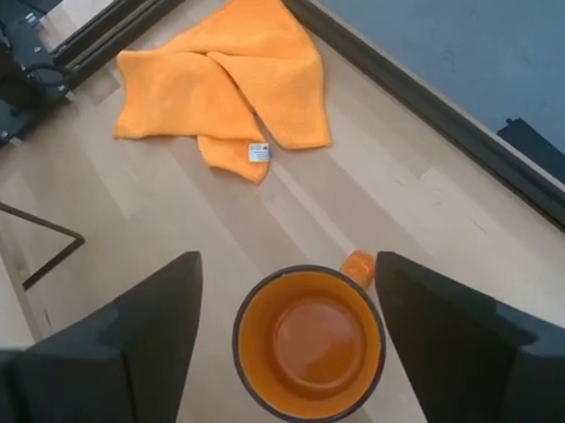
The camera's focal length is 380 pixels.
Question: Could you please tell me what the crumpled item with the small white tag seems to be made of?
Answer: It seems to be made of soft fabric.

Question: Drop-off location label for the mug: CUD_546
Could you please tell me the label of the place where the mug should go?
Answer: The mug should go to the location labelled CUD_546.

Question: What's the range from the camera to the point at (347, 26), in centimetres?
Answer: 47.8

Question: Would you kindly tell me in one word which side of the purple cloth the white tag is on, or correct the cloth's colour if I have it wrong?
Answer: Orange

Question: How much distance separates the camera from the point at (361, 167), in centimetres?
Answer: 42.2

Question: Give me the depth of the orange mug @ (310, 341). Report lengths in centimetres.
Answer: 35.9

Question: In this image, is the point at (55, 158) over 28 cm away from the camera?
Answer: yes

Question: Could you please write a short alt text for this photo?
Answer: A robot gripper's view of a mug and a crumpled cloth on a wooden surface.

